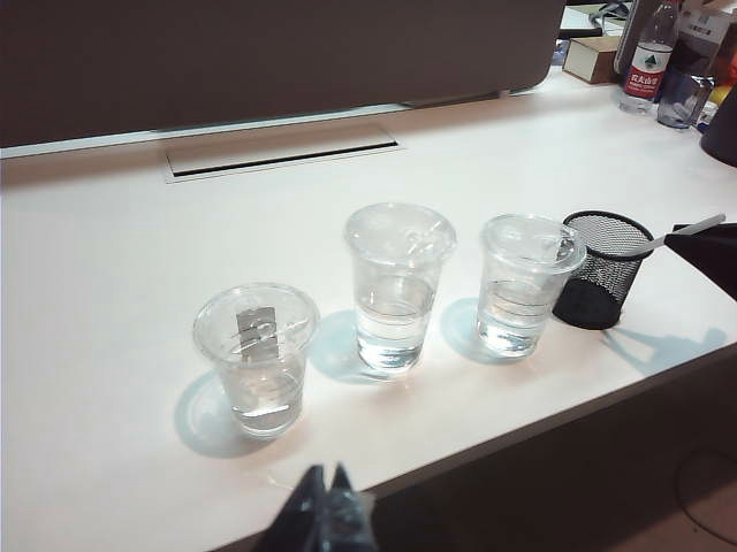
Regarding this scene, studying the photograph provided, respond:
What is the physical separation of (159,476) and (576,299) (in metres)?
0.438

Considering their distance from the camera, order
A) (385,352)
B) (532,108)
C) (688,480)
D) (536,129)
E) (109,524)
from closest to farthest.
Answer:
(109,524) → (385,352) → (536,129) → (532,108) → (688,480)

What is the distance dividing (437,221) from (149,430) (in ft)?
1.002

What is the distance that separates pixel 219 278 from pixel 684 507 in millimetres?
1173

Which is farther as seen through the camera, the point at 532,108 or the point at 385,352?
the point at 532,108

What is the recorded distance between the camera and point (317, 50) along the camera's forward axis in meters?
0.883

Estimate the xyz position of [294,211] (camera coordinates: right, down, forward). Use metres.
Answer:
(-0.118, -0.093, 0.734)

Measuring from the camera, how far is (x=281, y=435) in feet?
1.479

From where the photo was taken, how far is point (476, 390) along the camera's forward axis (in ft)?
1.640

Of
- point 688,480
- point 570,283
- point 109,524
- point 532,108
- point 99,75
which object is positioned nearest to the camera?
point 109,524

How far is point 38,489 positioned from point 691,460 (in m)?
1.382

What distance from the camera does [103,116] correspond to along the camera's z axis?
2.676 feet

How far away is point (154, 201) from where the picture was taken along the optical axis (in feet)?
2.399

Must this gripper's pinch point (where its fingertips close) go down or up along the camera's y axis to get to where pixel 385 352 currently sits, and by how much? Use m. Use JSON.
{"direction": "down", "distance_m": 0.033}

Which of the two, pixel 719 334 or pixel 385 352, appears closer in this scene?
pixel 385 352

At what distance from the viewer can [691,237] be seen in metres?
0.456

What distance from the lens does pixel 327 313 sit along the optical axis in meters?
0.574

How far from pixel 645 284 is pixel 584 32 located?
0.928 m

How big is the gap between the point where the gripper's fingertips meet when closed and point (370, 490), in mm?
350

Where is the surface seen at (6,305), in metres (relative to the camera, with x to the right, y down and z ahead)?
(-0.396, 0.030, 0.558)

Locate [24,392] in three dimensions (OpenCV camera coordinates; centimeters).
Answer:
(-31.8, 10.4, 47.2)

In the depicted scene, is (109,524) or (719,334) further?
(719,334)

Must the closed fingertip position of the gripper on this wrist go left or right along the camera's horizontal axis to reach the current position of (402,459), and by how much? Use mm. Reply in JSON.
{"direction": "right", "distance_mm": 29}

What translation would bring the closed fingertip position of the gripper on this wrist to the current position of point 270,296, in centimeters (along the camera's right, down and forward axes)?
(-8.0, -2.2, 33.6)

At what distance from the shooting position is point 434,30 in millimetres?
947

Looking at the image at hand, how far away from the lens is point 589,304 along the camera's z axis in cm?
56.7

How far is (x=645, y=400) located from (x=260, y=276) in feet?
4.036
